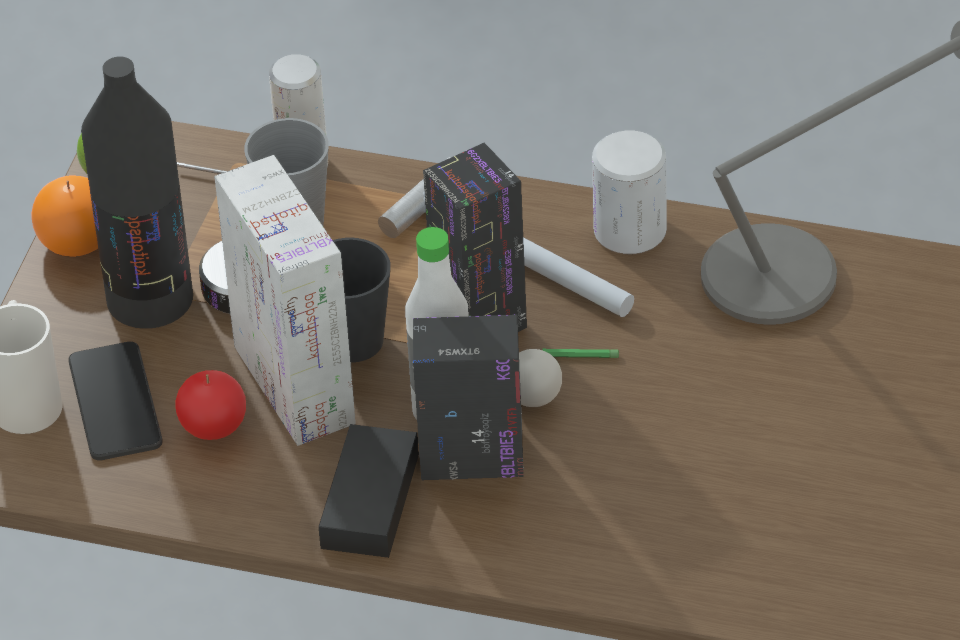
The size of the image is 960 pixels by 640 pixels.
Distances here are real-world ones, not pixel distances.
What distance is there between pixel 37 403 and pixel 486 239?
0.464 metres

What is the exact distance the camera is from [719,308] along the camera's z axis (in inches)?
152.40

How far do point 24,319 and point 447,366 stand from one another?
17.46 inches

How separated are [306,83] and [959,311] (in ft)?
2.288

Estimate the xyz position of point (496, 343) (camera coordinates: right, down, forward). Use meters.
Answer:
(0.015, 0.022, 3.627)

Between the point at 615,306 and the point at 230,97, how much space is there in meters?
1.620

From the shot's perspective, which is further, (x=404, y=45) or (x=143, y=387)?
(x=404, y=45)

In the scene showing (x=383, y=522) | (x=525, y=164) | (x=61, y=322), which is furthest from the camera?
(x=525, y=164)

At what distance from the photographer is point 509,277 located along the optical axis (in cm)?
380.4

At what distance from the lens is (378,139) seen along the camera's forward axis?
17.409 feet

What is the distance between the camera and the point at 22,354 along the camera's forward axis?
3717 millimetres

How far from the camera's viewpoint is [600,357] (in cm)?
383.5

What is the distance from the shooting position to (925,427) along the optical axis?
3.755m

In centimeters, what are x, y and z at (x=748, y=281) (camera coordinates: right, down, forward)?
(26.8, -3.8, 387.9)

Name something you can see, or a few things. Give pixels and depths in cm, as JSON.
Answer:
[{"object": "phone", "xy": [115, 401], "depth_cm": 380.8}, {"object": "bottle", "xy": [136, 202], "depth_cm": 376.4}]

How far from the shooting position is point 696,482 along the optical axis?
3.716 meters

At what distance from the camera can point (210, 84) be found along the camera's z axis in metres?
5.398

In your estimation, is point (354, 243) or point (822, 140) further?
point (822, 140)
